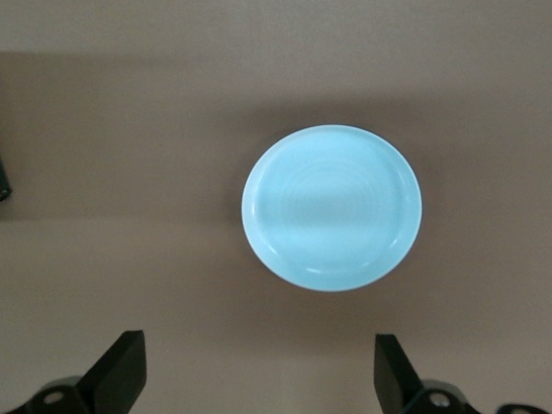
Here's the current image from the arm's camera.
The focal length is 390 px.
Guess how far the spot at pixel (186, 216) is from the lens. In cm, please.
Roughly 44.2 centimetres from the viewpoint.
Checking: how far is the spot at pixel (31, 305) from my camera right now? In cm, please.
Roughly 51.0 centimetres from the viewpoint.
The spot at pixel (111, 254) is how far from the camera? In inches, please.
I'd say 18.5 inches.
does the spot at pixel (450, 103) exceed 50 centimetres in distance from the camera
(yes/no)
no
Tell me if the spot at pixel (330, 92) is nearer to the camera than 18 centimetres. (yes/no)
no
